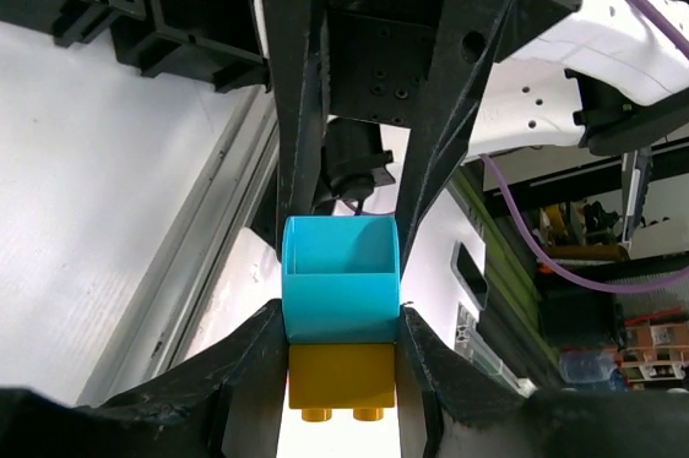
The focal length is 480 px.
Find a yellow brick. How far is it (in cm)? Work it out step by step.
Position in the image: (331, 375)
Edges: (342, 344), (342, 408)
Size in pixels = 408 − 344 = 64 px
Real size ≈ 1.8 cm
Depth = focal length × real size ÷ size in pixels = 480 × 1.8 ÷ 64 = 13.5 cm
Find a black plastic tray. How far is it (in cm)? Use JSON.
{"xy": [70, 1], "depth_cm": 34.9}
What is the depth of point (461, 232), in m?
1.009
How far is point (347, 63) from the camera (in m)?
0.185
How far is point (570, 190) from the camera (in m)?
3.769
